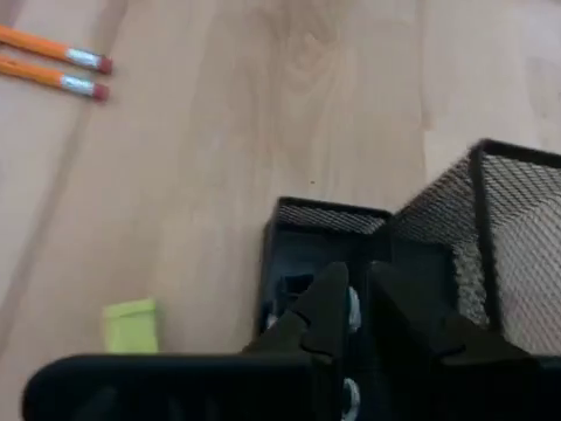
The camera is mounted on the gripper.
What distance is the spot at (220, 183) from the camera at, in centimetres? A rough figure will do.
around 20 centimetres

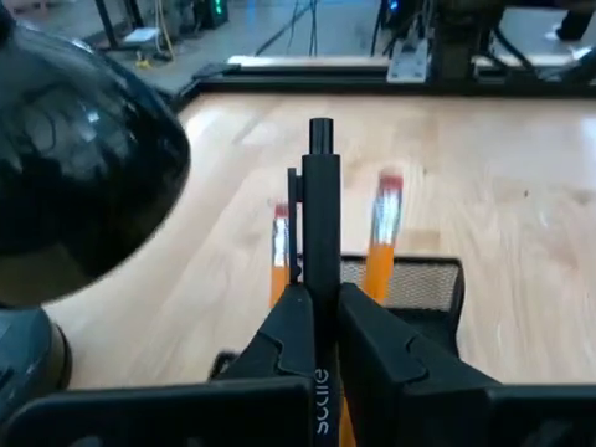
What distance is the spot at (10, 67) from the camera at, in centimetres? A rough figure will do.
around 13 centimetres

